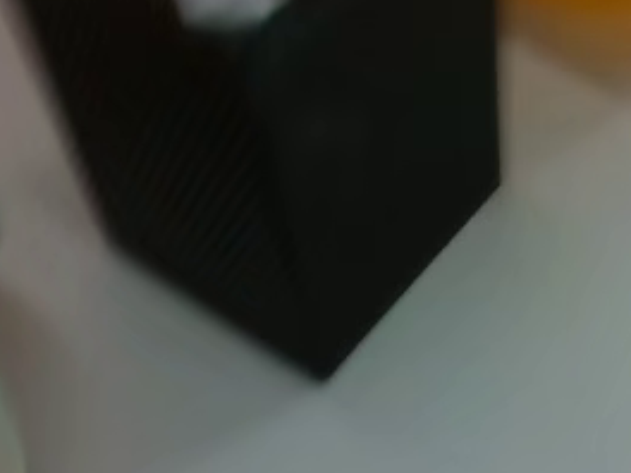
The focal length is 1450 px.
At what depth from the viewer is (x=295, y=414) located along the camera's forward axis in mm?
334

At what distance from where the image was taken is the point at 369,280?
1.069 ft

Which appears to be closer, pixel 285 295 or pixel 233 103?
pixel 233 103

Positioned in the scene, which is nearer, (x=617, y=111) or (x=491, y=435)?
(x=491, y=435)

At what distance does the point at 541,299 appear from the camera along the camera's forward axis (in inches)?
13.50

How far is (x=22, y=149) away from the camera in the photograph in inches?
15.43

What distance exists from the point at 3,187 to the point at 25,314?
41mm

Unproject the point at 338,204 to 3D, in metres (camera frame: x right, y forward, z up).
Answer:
(0.005, 0.297, 0.007)

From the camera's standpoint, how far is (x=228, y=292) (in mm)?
328

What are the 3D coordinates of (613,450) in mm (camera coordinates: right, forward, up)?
(66, 317, -47)

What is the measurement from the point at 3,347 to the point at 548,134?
0.477 ft

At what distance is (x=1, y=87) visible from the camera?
0.406 meters

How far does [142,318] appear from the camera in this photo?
356 mm

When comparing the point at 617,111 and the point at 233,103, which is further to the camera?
the point at 617,111

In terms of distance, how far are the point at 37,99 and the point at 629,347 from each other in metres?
0.175

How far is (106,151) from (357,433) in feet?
0.275

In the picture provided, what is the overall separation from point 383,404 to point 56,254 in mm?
95

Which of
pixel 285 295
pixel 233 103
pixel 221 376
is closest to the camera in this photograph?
pixel 233 103

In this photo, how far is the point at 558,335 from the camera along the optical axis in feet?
1.104

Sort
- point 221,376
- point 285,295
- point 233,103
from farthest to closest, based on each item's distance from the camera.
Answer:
point 221,376 > point 285,295 > point 233,103

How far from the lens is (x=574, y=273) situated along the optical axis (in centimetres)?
34.6

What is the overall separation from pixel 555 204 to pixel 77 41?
0.130m

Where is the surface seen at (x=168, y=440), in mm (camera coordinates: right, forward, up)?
(-34, 335, -47)
